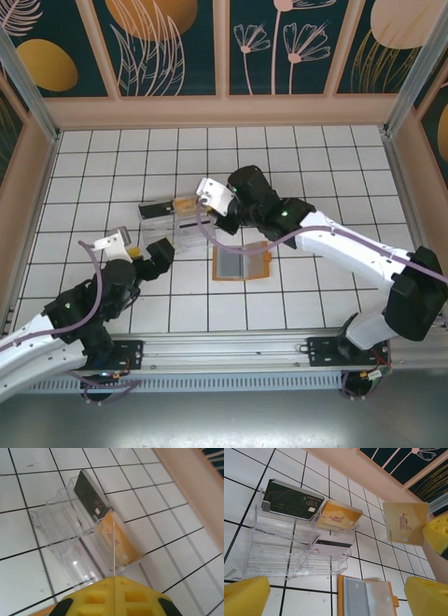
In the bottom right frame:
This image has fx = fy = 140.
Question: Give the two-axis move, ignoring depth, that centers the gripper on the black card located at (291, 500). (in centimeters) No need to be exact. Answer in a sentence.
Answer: The alignment correction needed for the black card located at (291, 500) in the gripper's frame is 7 centimetres left and 2 centimetres up.

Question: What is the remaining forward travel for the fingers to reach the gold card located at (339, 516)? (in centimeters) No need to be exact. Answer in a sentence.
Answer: The axial distance from the jaws to the gold card located at (339, 516) is 19 centimetres.

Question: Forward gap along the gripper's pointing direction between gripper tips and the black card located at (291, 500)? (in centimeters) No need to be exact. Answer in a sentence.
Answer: Ignoring sideways offset, the black card located at (291, 500) is ahead of the fingertips along the gripper's axis by 15 centimetres.

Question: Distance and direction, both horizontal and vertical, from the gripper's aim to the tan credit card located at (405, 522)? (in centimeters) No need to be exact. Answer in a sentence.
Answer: Pointing the fingers straight at the tan credit card located at (405, 522) calls for a shift of 9 centimetres right and 0 centimetres up.

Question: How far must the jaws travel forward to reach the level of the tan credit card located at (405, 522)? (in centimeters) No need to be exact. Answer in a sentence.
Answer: The approach depth from the fingertips to the tan credit card located at (405, 522) is about 11 centimetres.

